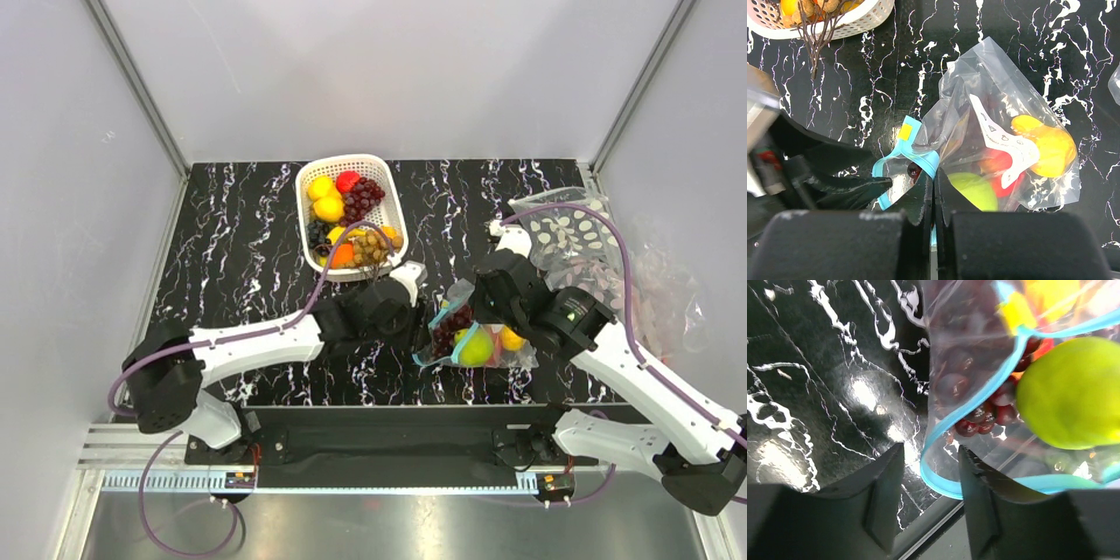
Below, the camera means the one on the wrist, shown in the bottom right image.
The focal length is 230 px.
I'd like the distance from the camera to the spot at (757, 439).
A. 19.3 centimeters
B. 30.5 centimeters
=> A. 19.3 centimeters
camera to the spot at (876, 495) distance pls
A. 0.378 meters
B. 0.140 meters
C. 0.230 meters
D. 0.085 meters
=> D. 0.085 meters
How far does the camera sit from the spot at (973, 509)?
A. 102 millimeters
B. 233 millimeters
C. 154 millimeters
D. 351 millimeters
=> A. 102 millimeters
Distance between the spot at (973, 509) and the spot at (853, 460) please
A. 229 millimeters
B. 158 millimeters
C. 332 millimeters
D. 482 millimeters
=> B. 158 millimeters
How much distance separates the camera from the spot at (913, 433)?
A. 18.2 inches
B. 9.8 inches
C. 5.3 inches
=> B. 9.8 inches
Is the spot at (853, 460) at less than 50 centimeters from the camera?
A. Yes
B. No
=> A. Yes
